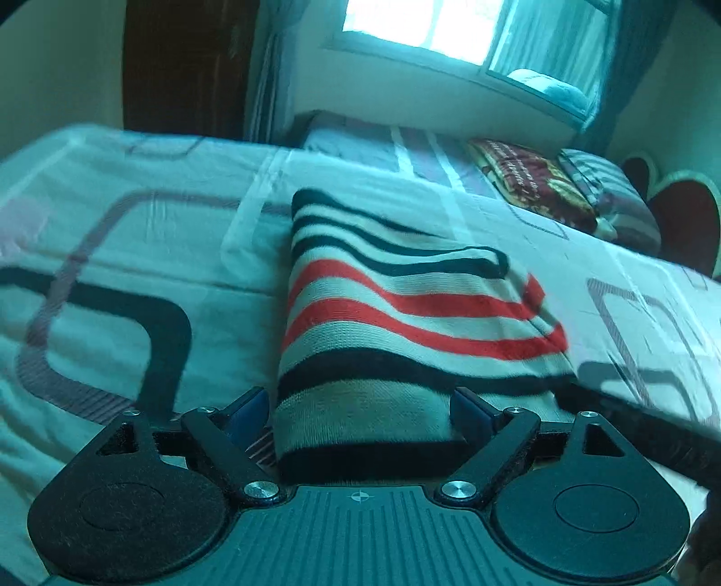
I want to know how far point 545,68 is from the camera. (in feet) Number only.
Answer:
7.2
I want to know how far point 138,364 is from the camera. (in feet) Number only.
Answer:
0.6
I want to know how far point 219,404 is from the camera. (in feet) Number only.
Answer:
0.6
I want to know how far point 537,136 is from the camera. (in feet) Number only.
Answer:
5.3
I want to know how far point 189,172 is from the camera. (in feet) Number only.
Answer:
1.1
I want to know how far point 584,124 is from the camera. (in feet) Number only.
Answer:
5.0
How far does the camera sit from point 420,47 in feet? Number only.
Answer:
4.3
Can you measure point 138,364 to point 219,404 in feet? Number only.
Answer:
0.2
